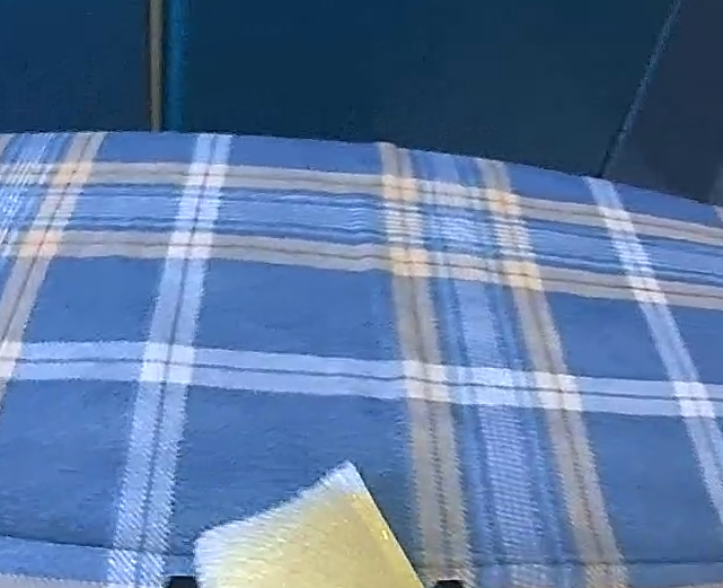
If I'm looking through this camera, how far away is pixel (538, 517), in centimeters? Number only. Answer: 15.4
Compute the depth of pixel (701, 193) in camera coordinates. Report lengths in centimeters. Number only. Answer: 83.7
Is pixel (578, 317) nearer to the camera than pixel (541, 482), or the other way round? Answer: pixel (541, 482)
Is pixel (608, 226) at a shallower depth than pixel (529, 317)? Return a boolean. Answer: false
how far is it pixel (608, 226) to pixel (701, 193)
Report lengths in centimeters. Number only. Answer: 69.5
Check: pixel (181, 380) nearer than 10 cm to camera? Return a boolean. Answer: false
